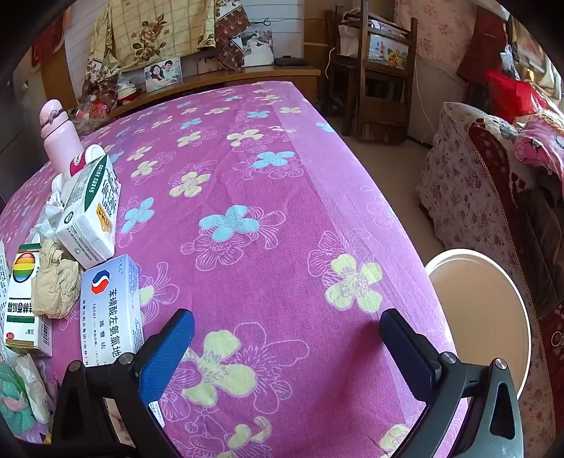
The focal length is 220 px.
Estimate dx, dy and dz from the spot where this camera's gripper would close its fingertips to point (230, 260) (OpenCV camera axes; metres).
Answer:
(-0.035, -0.030, 0.006)

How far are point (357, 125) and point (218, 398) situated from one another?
4.341 ft

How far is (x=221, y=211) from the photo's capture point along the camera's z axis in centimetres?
16.2

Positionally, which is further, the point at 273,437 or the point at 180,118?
the point at 180,118

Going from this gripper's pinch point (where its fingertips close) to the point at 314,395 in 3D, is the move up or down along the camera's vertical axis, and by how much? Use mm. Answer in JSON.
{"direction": "down", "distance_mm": 35}

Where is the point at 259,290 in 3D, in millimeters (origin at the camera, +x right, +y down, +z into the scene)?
(-14, 23, 123)

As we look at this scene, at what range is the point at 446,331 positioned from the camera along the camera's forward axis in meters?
0.103

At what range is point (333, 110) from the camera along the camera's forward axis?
4.297 ft

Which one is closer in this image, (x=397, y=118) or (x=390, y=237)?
(x=390, y=237)

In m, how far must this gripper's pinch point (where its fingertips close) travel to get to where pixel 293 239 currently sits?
0.047

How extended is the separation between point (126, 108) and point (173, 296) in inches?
56.17

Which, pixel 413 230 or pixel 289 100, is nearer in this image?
pixel 289 100

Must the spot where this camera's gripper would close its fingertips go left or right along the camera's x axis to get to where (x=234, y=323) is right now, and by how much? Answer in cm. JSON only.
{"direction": "left", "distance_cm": 2.8}

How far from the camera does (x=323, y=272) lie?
0.130 meters

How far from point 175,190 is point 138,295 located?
109mm

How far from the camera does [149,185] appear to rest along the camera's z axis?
0.190 meters

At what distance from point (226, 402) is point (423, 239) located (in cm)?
83.6

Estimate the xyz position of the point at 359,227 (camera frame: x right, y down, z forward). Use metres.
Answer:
(0.055, -0.017, 0.152)

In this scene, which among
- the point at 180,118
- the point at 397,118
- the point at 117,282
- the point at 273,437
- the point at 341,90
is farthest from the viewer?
the point at 341,90

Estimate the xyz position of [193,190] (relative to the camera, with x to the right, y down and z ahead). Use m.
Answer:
(-0.082, -0.054, 0.179)

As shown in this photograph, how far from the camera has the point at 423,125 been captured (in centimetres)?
102.6

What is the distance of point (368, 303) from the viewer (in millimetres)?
117

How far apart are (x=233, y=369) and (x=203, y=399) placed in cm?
2.4

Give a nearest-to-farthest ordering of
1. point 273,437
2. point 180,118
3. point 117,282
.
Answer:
1. point 273,437
2. point 117,282
3. point 180,118

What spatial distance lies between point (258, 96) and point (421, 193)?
2.410ft

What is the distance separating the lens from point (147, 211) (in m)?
0.166

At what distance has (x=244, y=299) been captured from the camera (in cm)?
12.0
